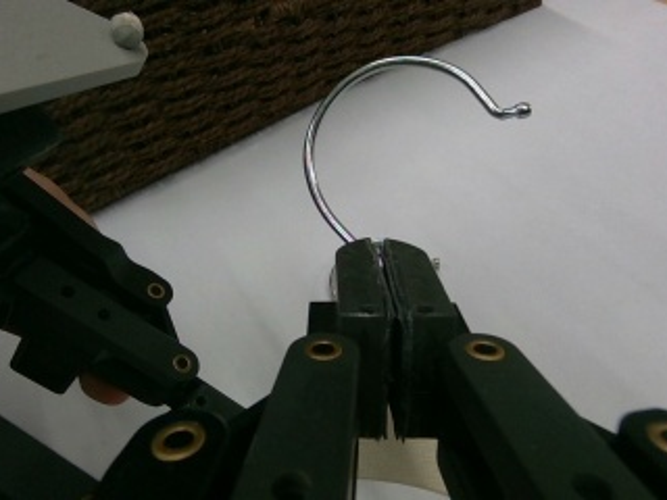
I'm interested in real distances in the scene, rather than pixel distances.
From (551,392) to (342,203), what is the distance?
0.196 metres

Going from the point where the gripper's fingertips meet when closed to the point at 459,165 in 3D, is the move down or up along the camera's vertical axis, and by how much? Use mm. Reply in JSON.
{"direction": "up", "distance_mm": 55}

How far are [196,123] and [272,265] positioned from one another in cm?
9.6

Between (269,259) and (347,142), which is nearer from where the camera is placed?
(269,259)

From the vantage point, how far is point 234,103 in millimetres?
262

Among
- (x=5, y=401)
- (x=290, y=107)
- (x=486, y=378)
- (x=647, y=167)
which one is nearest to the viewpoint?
(x=486, y=378)

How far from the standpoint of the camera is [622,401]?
0.567 ft

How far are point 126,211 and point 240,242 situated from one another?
0.078 m

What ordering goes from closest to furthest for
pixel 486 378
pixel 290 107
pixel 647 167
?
1. pixel 486 378
2. pixel 647 167
3. pixel 290 107

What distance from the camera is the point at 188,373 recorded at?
126 mm

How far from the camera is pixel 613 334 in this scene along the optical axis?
18.9cm

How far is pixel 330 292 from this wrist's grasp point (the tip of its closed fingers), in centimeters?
10.7

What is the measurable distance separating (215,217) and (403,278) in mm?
185

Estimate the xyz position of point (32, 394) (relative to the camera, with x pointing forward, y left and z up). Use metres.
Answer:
(0.203, 0.135, -0.065)

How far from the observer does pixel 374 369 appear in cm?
7.9

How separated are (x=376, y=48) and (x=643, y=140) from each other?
16.7 cm

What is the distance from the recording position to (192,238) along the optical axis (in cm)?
24.8

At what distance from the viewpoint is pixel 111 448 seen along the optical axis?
0.186m

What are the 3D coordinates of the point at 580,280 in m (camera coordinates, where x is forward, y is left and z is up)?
(0.206, -0.113, -0.014)

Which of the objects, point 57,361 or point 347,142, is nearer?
point 57,361

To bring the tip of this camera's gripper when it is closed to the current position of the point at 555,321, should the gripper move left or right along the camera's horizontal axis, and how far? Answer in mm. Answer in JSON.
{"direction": "right", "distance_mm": 86}

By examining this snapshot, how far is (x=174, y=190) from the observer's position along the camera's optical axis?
271mm

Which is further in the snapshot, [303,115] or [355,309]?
[303,115]

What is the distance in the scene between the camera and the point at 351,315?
0.258ft

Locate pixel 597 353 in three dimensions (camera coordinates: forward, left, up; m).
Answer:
(0.185, -0.109, -0.043)

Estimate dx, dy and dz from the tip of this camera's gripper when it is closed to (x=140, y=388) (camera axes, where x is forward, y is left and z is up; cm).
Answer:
(1.4, 6.4, -3.2)

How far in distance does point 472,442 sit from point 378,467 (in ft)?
0.386
